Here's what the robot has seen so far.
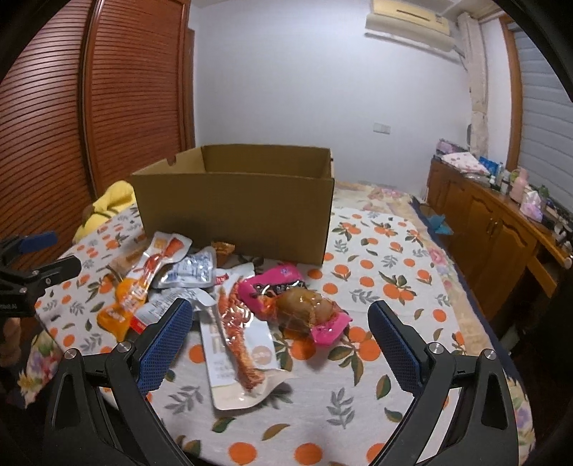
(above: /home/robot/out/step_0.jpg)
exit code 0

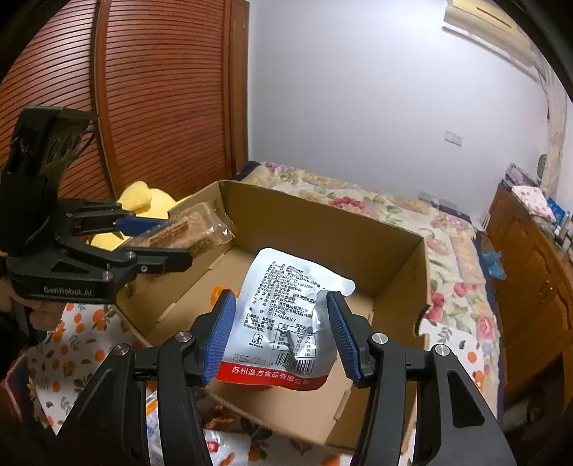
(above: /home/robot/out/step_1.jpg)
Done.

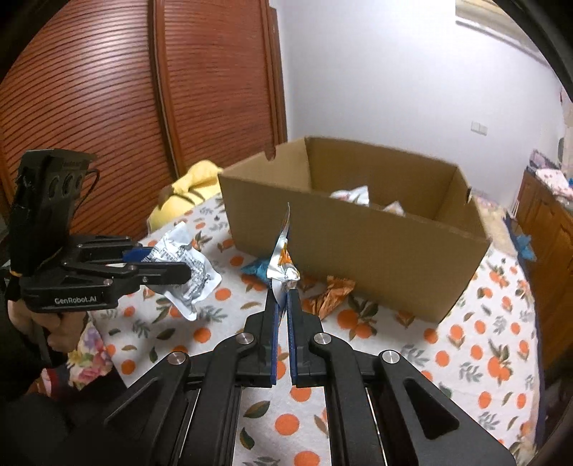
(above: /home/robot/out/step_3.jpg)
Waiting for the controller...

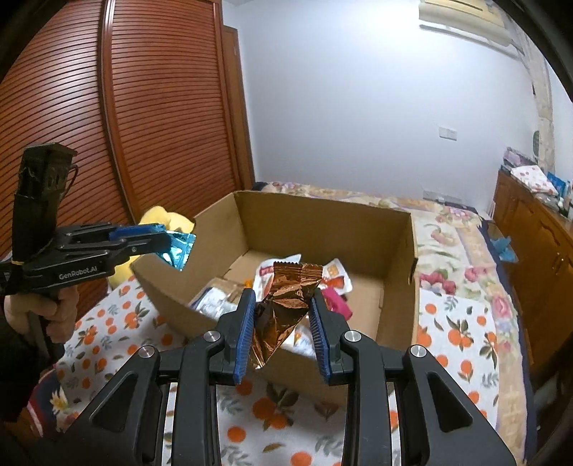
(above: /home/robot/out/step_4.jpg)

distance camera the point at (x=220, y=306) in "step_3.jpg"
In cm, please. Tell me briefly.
Estimated at 25.2 centimeters.
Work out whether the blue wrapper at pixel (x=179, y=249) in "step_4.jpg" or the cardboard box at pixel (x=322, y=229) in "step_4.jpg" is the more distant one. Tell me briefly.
The cardboard box, it's more distant.
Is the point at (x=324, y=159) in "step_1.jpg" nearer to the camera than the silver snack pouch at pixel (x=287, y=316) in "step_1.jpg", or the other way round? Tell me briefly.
The silver snack pouch at pixel (x=287, y=316) in "step_1.jpg", by the look of it.
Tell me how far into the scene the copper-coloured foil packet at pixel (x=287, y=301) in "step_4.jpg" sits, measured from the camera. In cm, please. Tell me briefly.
Approximately 10.8 centimeters.
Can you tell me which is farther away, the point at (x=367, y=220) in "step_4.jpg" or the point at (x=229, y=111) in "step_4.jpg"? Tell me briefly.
The point at (x=229, y=111) in "step_4.jpg" is the more distant one.
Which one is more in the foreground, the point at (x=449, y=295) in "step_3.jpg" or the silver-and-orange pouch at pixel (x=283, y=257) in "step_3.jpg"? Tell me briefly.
Should be the silver-and-orange pouch at pixel (x=283, y=257) in "step_3.jpg".
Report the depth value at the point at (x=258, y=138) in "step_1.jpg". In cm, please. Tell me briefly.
Roughly 215.2 centimeters from the viewpoint.
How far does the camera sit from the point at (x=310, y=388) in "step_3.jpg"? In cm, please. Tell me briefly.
It's roughly 16.6 centimeters from the lens.
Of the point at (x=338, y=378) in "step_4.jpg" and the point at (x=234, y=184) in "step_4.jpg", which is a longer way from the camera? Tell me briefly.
The point at (x=234, y=184) in "step_4.jpg" sits farther back.
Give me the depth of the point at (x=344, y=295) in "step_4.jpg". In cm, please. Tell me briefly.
Roughly 32.2 centimeters.
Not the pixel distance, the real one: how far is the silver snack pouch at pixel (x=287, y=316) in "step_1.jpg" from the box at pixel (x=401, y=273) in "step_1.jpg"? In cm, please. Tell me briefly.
My estimate is 20.8 centimeters.
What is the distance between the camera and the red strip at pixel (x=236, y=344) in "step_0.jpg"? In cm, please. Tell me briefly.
17.6 centimeters, roughly.
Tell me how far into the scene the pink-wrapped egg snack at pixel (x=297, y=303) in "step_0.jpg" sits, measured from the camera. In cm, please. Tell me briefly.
I'd say 19.9 centimeters.
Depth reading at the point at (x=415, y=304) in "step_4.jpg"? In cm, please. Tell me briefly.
It's roughly 14.8 centimeters from the lens.
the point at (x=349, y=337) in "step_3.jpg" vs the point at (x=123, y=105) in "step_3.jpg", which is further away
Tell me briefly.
The farther one is the point at (x=123, y=105) in "step_3.jpg".
